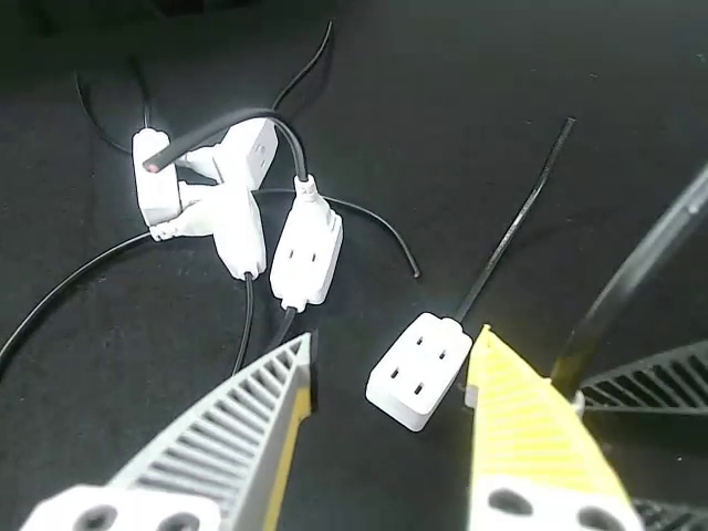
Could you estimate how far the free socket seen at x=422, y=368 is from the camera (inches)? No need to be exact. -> 9in
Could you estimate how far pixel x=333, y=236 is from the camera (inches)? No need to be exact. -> 10in
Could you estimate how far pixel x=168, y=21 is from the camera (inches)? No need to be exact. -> 16in
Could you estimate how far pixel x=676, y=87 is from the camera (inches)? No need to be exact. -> 14in
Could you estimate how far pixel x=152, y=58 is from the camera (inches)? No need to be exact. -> 15in
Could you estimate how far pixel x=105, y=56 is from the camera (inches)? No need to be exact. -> 15in
